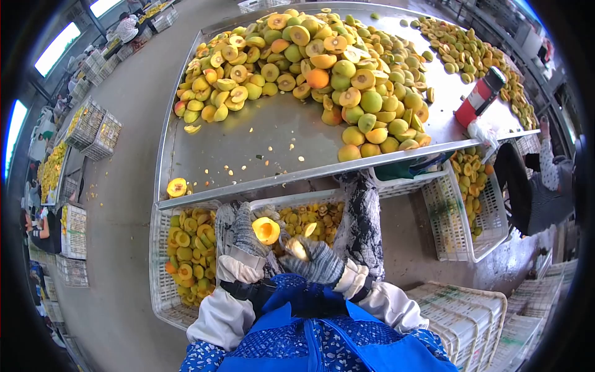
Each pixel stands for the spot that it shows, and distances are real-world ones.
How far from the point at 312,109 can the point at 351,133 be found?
0.504 feet

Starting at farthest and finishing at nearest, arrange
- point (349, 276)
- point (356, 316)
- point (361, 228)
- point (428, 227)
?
point (428, 227), point (361, 228), point (349, 276), point (356, 316)

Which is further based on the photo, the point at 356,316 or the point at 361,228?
the point at 361,228

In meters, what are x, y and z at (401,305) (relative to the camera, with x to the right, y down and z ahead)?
(0.193, 0.226, 0.261)

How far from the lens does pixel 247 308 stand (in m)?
0.28

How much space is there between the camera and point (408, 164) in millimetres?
544

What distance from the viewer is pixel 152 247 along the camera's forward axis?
22.64 inches

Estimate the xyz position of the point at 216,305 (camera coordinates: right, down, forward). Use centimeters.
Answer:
(-14.2, 21.7, 26.7)

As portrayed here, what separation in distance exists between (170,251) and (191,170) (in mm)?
424

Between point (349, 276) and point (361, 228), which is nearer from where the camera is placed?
point (349, 276)

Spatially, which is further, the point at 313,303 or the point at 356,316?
the point at 313,303

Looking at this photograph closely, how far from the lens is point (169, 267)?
616mm

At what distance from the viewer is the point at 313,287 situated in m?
0.39

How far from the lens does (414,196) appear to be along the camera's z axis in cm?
81.2

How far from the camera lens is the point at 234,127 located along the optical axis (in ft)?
1.78

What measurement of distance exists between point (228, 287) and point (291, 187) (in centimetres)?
61.1

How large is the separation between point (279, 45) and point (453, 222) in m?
0.96

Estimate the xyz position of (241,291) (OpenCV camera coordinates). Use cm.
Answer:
(-10.0, 19.5, 29.3)

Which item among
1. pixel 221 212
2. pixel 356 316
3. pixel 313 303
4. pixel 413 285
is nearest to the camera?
pixel 356 316

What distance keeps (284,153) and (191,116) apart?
36.7 centimetres

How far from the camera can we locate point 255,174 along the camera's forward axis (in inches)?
19.04

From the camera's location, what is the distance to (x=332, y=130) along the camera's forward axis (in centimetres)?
51.1

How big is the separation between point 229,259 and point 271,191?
1.593ft
